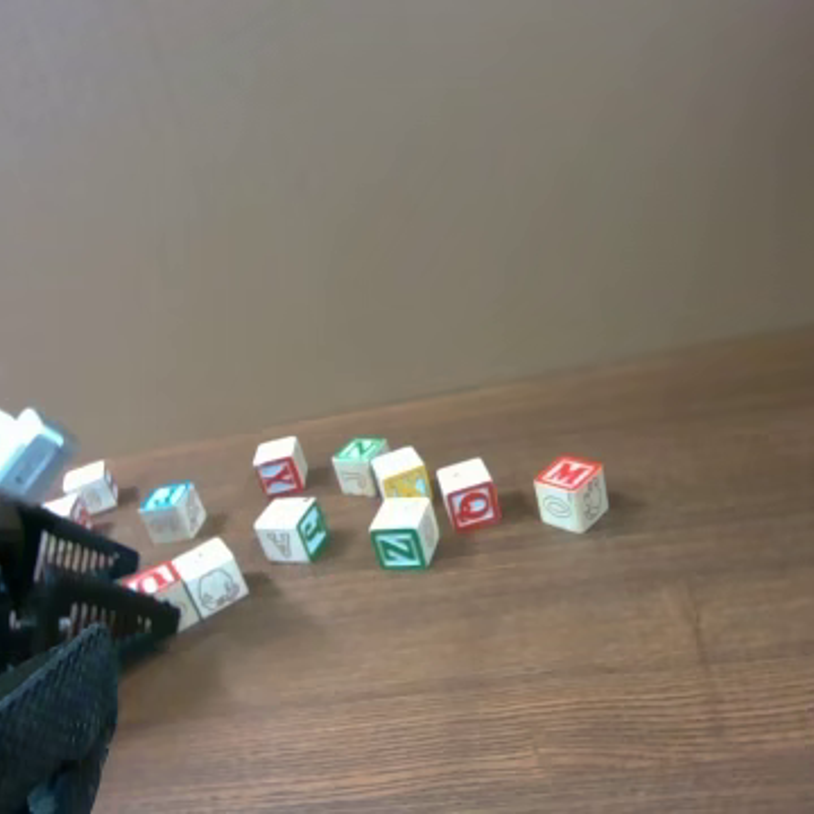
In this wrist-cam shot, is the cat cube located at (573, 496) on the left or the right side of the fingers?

right

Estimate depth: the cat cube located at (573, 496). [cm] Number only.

41.8

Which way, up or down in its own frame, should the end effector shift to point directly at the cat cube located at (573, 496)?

down

